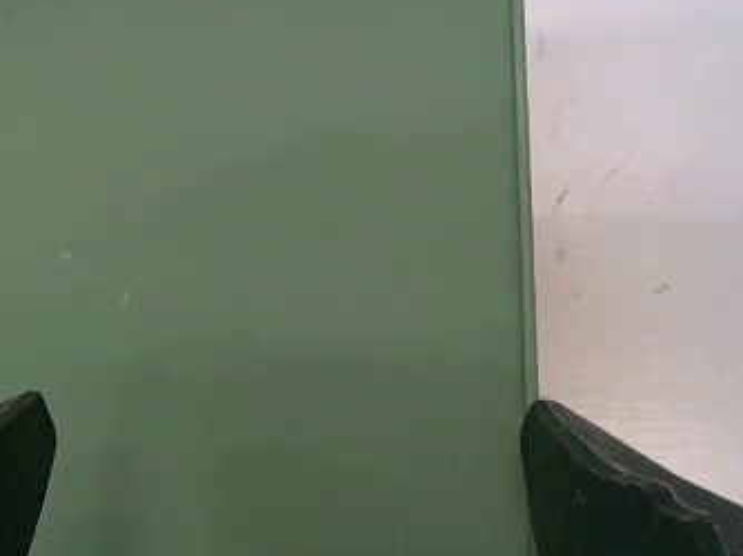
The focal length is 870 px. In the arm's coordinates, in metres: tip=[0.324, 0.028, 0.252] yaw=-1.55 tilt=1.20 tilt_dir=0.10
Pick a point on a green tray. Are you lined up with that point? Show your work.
Green tray: at (170, 156)
Where the gripper would land if it went straight down: (304, 438)
Error right in the image ≈ -0.030 m
Error up in the image ≈ 0.061 m
Image right, in the arm's axes = (cos(yaw), sin(yaw)) = (cos(-1.55), sin(-1.55)) = (0.021, -1.000)
Image up, in the arm's axes = (-sin(yaw), cos(yaw)) = (1.000, 0.021)
Move = error right × image right + error up × image up = -0.030 × (0.021, -1.000) + 0.061 × (1.000, 0.021) = (0.060, 0.031) m
Target = tip + move = (0.324, 0.028) + (0.060, 0.031) = (0.384, 0.059) m
Distance to move = √(0.060² + 0.031²) = 0.068 m
Lined up (within 0.02 m)? 0.068 ≥ 0.02, so no
